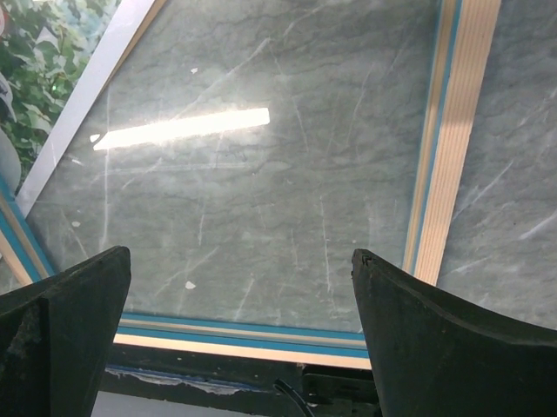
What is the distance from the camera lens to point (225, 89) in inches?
8.52

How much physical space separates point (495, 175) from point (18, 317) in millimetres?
237

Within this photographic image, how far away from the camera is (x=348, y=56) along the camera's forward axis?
198mm

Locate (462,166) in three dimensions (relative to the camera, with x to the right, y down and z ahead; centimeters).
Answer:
(9.8, -2.3, 20.9)

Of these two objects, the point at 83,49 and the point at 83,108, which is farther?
the point at 83,108

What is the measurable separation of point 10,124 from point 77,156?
4.8 centimetres

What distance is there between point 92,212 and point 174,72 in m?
0.140

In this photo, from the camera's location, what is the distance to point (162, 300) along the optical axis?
338mm

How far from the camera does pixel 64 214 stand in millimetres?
294

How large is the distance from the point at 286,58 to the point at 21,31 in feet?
0.514

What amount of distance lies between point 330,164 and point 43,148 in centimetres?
20.0

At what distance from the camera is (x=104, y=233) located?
0.983 ft

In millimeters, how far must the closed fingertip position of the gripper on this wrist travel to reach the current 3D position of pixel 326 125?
107

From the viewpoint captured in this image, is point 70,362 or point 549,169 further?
point 549,169

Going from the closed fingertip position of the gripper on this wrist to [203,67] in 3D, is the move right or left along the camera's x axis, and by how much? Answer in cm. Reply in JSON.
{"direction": "left", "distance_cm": 2.7}

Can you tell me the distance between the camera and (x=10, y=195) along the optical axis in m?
0.285

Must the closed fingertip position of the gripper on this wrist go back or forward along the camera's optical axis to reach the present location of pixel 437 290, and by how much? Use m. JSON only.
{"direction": "back", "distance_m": 0.047}

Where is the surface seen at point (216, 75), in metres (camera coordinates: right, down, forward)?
(-0.036, -0.076, 0.213)

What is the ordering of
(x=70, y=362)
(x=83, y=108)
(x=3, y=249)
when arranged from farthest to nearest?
(x=3, y=249)
(x=83, y=108)
(x=70, y=362)

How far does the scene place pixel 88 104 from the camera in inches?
9.11

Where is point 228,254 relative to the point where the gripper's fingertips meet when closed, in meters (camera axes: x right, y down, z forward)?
(-0.024, 0.018, 0.144)

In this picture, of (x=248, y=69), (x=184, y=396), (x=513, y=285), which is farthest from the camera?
(x=184, y=396)

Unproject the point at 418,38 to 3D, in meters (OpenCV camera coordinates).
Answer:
(0.068, -0.083, 0.189)

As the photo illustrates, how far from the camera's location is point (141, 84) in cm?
22.2

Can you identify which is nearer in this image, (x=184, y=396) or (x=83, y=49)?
(x=83, y=49)

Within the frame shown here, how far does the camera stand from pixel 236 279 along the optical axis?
12.08 inches

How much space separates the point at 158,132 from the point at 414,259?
188 mm
